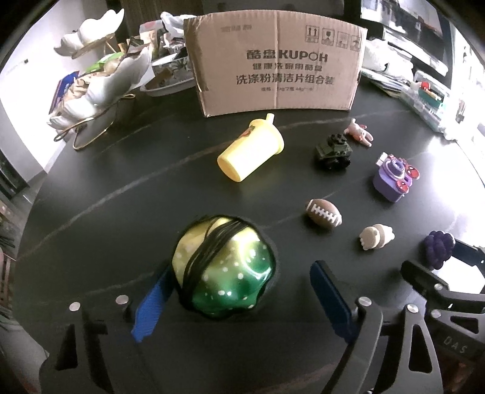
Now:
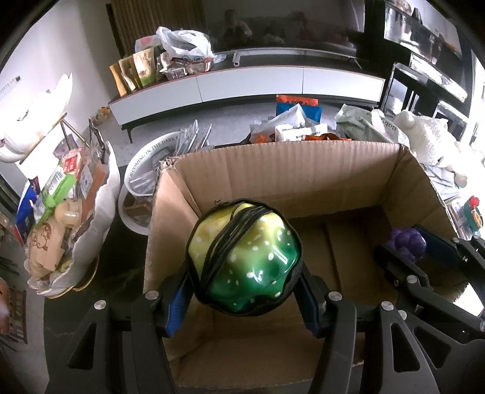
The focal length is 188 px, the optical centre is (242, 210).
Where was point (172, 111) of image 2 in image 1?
hidden
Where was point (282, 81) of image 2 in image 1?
hidden
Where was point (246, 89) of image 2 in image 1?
hidden
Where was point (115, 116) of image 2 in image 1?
hidden
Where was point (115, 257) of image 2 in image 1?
[132, 112]
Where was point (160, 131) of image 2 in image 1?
hidden
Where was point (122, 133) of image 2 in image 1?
hidden
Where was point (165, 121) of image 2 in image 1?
hidden
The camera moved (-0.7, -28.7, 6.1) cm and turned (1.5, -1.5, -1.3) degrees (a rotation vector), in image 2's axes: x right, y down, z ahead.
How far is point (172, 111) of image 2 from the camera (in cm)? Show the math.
Same point in image 1: hidden, so can't triangulate
Depth by eye ≈ 105.9 cm
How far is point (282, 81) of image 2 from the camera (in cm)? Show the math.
Same point in image 1: hidden, so can't triangulate
Depth by eye ≈ 93.1 cm
